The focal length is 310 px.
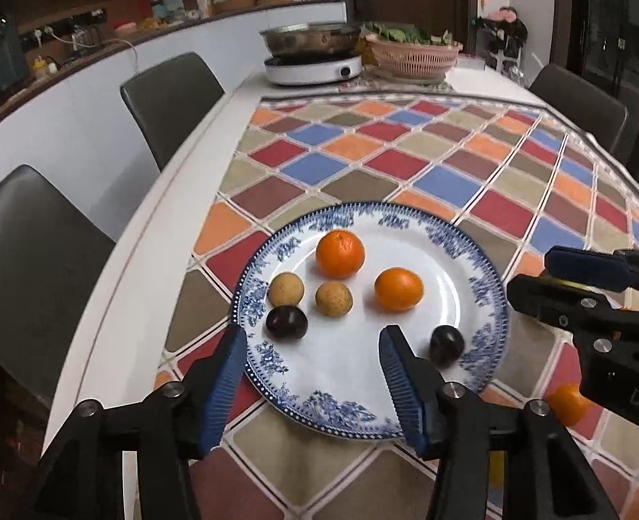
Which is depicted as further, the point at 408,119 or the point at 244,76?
the point at 244,76

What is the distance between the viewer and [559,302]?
9.9 centimetres

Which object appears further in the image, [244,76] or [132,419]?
[244,76]

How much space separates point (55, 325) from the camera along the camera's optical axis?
453mm

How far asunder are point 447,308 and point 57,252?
70.7 cm

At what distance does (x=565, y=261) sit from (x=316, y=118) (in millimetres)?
467

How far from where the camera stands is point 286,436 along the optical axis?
17.4 cm

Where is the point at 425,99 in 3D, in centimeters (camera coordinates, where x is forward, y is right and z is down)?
(54.6, 22.1, -32.9)

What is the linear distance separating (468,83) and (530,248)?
65.1 cm

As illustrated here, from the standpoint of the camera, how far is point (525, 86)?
140.5cm

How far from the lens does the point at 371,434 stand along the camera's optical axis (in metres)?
0.160

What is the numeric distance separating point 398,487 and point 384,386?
0.071 metres

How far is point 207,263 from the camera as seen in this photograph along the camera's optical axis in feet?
0.928

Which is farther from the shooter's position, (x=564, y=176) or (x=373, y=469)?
(x=564, y=176)

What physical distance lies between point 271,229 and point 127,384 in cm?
20.3

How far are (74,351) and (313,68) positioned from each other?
67.8cm

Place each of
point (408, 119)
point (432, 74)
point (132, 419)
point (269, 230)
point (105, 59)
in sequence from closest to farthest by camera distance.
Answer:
point (132, 419) → point (269, 230) → point (408, 119) → point (432, 74) → point (105, 59)

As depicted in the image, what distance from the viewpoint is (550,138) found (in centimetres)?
43.5

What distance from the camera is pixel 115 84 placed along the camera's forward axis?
78.0 centimetres

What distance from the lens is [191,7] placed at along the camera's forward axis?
1340mm

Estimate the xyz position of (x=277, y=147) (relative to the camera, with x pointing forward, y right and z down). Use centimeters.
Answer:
(43.3, -6.2, -16.8)

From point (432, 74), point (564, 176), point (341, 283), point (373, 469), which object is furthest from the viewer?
point (432, 74)

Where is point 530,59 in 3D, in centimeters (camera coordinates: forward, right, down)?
(132.9, 140.1, -130.9)
